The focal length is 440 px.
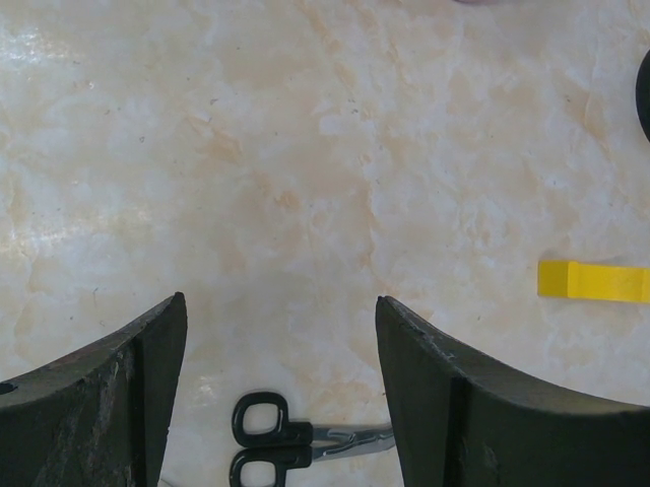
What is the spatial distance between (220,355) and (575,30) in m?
0.35

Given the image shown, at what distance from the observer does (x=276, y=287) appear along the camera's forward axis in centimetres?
25.9

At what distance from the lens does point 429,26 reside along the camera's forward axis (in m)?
0.30

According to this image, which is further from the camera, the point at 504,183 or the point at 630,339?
the point at 630,339

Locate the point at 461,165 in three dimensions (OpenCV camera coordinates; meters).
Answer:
(0.092, -0.053, 0.305)

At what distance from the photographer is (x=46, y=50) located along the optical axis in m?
0.22

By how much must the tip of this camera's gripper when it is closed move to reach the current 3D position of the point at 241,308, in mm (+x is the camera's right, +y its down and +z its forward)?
(-34, 16, 103)

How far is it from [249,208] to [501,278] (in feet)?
0.59

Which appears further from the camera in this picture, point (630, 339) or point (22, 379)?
point (630, 339)

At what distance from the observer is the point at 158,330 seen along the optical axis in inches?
4.38

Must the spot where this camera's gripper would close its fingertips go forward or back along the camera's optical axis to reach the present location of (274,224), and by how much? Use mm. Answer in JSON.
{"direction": "forward", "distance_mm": 112}

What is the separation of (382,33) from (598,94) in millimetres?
183

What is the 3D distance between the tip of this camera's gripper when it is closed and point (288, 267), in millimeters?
114

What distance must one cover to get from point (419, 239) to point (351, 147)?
0.244 feet

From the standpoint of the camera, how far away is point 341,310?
27.2cm

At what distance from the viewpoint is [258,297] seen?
0.835ft

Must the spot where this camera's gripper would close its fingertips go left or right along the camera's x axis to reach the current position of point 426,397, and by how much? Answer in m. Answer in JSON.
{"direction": "right", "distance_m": 0.037}

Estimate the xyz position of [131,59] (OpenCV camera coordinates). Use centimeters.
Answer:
(-10.8, -10.3, 23.7)

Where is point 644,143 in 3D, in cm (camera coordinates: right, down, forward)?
(25.1, -7.9, 36.2)

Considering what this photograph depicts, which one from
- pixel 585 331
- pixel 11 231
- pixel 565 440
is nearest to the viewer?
pixel 565 440

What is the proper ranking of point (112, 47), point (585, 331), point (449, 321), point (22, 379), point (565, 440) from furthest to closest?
point (585, 331) → point (449, 321) → point (112, 47) → point (22, 379) → point (565, 440)

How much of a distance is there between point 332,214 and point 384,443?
0.481 feet

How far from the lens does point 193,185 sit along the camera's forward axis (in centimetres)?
24.5

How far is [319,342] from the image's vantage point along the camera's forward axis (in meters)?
0.27

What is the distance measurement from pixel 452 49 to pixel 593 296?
0.659 ft

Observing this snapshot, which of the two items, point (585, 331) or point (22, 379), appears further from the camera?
point (585, 331)

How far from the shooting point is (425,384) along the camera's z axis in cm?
10.0
